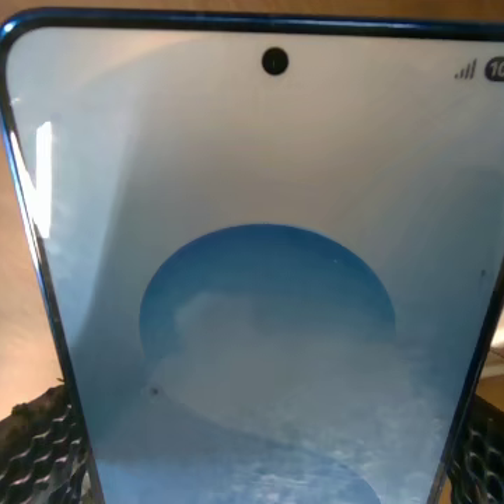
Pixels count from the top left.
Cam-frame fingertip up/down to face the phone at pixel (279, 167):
Up.
